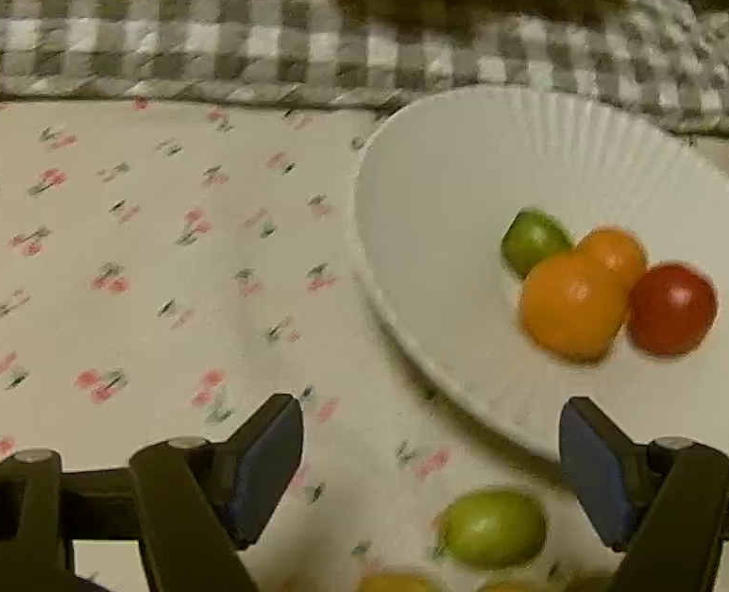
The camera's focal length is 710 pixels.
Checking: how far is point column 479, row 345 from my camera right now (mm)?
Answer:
257 mm
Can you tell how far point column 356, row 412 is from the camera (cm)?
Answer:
25.0 cm
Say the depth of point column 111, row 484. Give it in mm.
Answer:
97 mm
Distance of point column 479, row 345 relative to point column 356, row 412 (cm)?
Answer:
5.1 cm
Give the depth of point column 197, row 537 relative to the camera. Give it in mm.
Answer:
80 mm
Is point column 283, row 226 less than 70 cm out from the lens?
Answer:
yes
